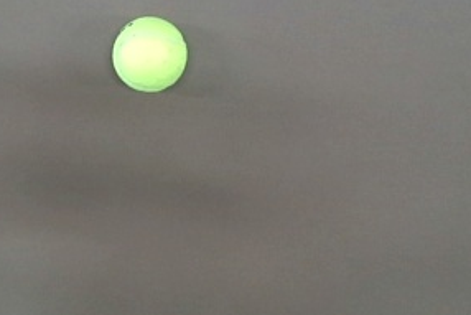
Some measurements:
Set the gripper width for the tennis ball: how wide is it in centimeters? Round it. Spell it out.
Six centimetres
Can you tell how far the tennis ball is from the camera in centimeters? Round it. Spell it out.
Fifty-five centimetres
